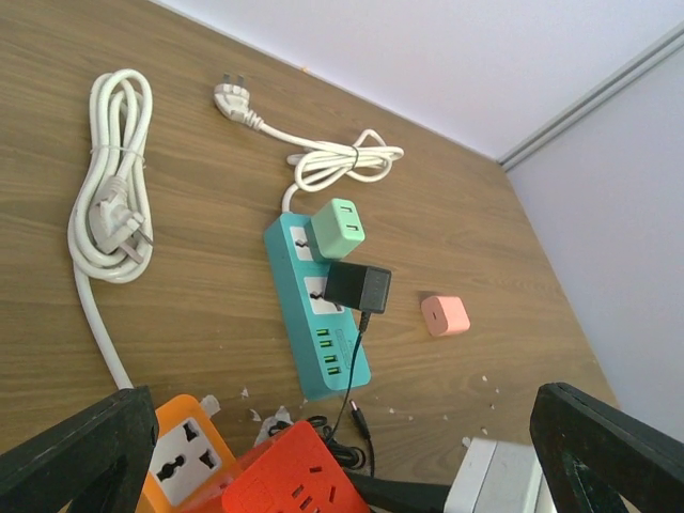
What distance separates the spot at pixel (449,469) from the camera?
about 38.5 centimeters

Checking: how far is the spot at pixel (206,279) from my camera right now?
about 32.7 centimeters

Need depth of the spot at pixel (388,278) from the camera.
about 32.2 centimeters

